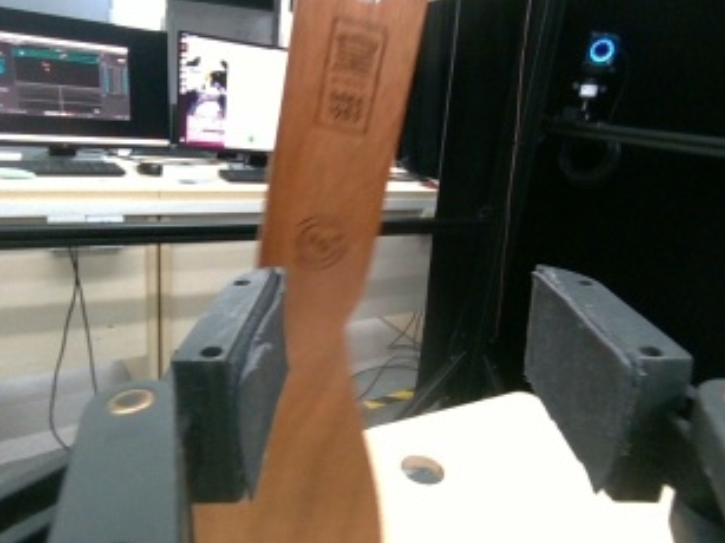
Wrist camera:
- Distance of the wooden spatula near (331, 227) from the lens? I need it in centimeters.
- 15.9cm
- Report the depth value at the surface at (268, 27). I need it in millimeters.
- 3227mm
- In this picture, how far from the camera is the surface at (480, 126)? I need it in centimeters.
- 136.6cm
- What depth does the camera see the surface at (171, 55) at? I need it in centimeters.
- 149.3cm
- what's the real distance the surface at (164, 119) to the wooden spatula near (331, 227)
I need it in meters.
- 1.573m
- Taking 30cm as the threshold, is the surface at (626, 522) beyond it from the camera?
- yep
